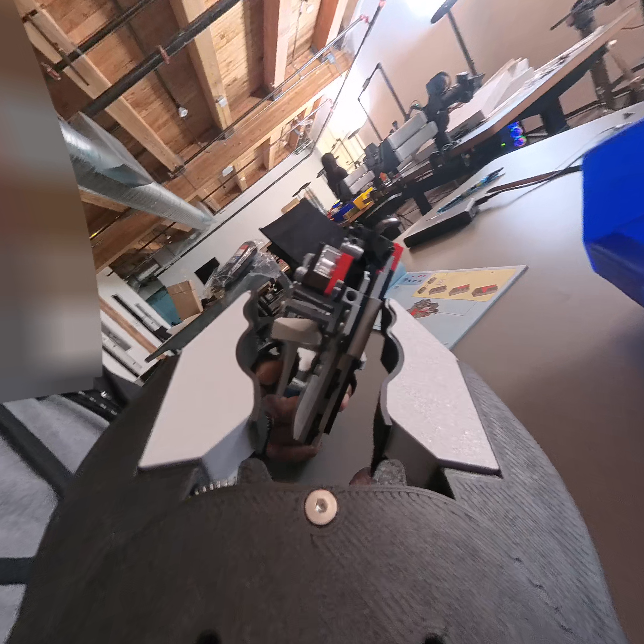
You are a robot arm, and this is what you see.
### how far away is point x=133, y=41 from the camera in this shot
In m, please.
2.81

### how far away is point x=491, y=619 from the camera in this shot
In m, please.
0.04

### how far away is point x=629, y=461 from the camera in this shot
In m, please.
0.12

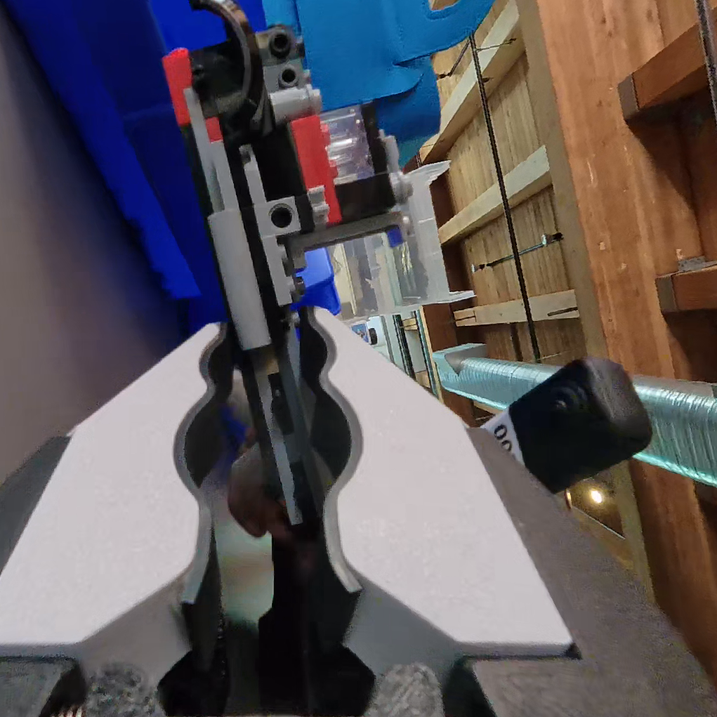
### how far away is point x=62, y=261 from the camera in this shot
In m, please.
0.19

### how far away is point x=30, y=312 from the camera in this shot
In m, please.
0.15

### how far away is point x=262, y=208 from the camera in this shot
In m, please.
0.13

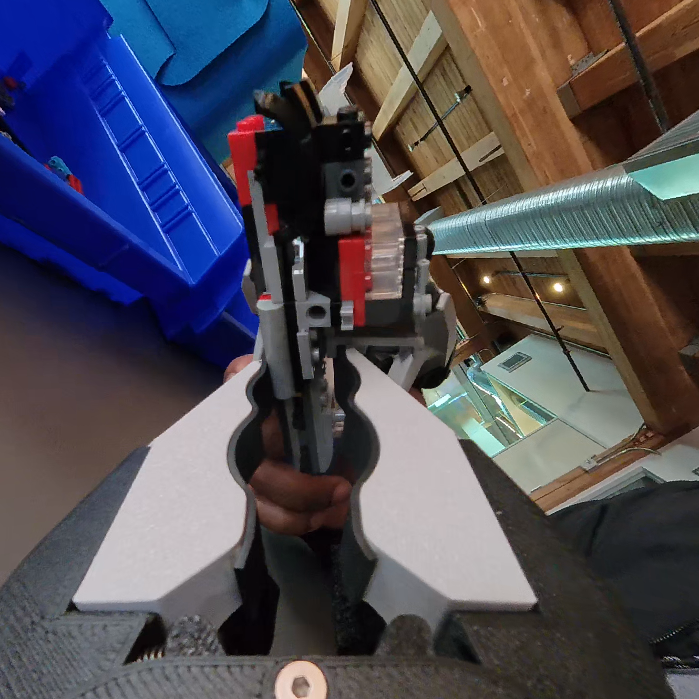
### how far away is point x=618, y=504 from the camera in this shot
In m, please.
0.38

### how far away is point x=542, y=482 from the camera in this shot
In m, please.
4.67

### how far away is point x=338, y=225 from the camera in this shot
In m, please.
0.12

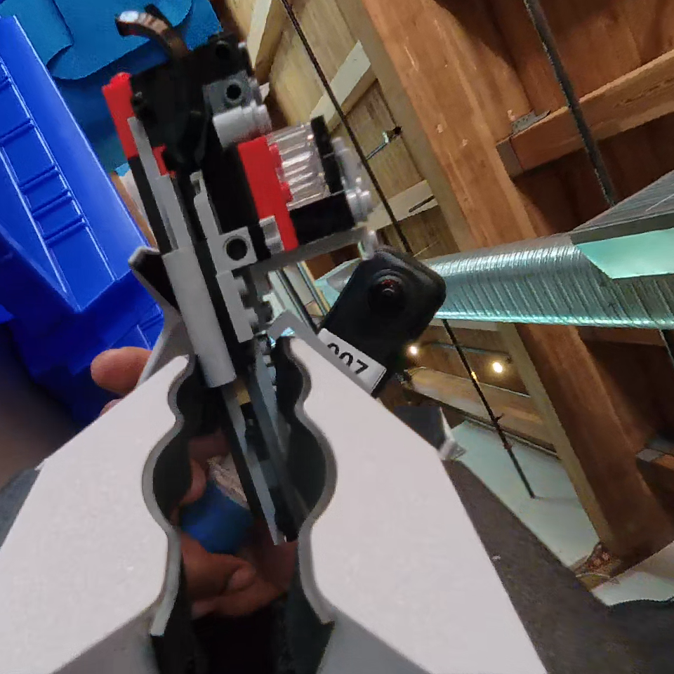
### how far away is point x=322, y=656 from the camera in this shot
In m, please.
0.07

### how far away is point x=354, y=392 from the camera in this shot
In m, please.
0.11

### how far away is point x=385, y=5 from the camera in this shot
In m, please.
3.94

